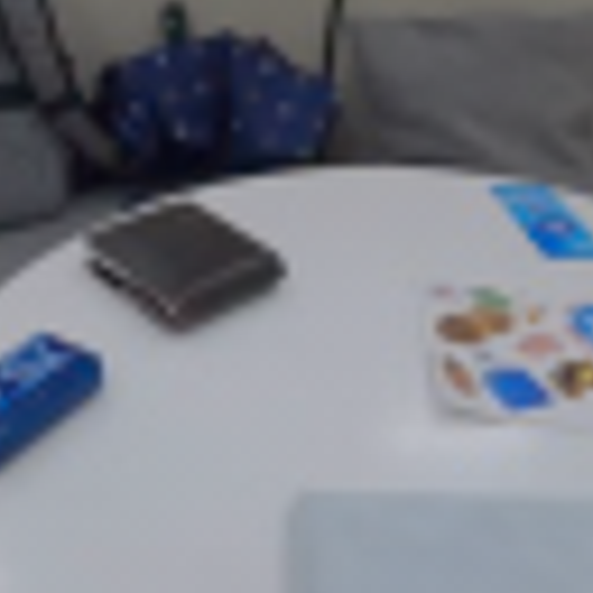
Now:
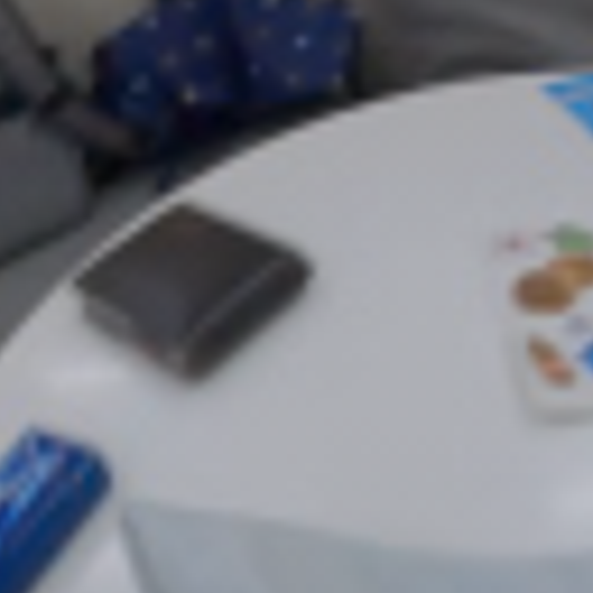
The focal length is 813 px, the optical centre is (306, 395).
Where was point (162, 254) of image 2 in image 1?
[164, 233]
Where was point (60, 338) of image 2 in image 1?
[61, 282]
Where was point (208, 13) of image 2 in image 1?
[211, 64]
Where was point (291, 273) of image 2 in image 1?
[268, 270]
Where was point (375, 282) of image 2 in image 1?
[330, 296]
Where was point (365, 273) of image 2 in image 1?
[324, 288]
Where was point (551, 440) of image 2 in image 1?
[451, 428]
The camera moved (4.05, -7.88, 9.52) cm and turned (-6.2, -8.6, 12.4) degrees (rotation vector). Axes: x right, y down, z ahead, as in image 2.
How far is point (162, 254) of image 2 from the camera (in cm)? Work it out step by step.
In image 1: (164, 233)
Lens distortion: small
Corrected for the turn = (164, 233) rotated by (6.2, 8.6, -12.4) degrees = (243, 165)
Disparity in y = 165 − 254 = -89 px
Pixels from centre = 165 − 395 = -230 px
Depth = (focal length × move down − pixels from centre × move ahead) / disparity = (813 × (-7.88) − (-230) × 9.52) / (-89) = (-6406.44 − (-2189.6)) / (-89) = -4216.84 / (-89) = 47.4 cm
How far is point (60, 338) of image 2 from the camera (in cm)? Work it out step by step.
In image 1: (61, 282)
Lens distortion: too large to triangulate
Depth ≈ 47.2 cm
